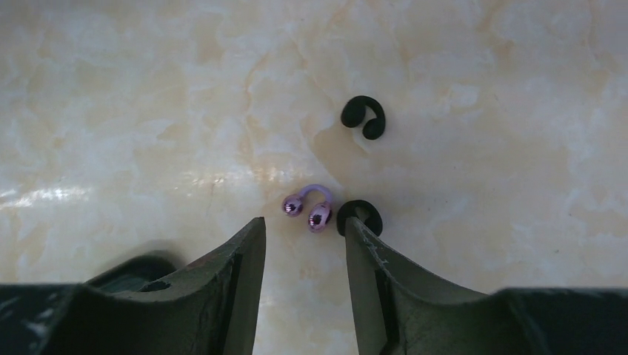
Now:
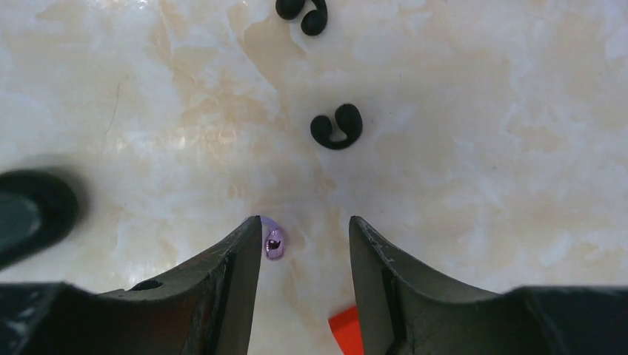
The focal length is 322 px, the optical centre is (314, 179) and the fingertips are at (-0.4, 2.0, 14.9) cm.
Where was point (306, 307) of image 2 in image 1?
out of view
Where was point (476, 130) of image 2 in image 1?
[535, 215]
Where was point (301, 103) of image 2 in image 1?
[363, 196]
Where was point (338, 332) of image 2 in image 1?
out of view
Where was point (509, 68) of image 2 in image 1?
[567, 154]
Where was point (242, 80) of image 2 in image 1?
[311, 177]
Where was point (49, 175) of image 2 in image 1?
[159, 258]
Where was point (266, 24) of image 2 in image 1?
[332, 130]
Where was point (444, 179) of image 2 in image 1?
[504, 262]
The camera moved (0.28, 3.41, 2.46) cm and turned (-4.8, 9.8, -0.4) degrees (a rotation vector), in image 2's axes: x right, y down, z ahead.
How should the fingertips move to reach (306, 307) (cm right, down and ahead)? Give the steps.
Same point in image 1: out of view, so can't triangulate
Depth ≈ 18.6 cm
Right of the camera = (x − centre x) × depth / focal length = (306 − 314) × 18.6 / 322 = -0.5 cm
Down from the camera = (y − centre y) × depth / focal length = (307 − 179) × 18.6 / 322 = 7.4 cm
Offset = (right, down, depth) − fingertips = (-0.5, 7.4, 18.6) − (-0.4, 2.0, 14.9) = (-0.1, 5.4, 3.7) cm
If I closed now, would that point be between the fingertips? no
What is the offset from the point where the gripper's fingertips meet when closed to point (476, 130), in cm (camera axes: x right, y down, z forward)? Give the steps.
Same point in image 1: (535, 215)
Lens distortion: small
With the camera's turn undone = (535, 215) rotated by (4.8, -9.8, 0.4) degrees = (461, 187)
Shift in y = 187 − 130 = 57 px
Pixels from centre = 187 − 179 = 8 px
Depth = (focal length × move down − pixels from centre × move ahead) / shift = (322 × 3.41 − 8 × 2.46) / 57 = (1098.02 − 19.68) / 57 = 1078.34 / 57 = 18.9 cm
Right of the camera = (x − centre x) × depth / focal length = (476 − 314) × 18.9 / 322 = 9.5 cm
Down from the camera = (y − centre y) × depth / focal length = (130 − 179) × 18.9 / 322 = -2.9 cm
Offset = (right, down, depth) − fingertips = (9.5, -2.9, 18.9) − (-0.4, 2.0, 14.9) = (9.9, -4.9, 4.0) cm
If I closed now, would that point be between the fingertips? no
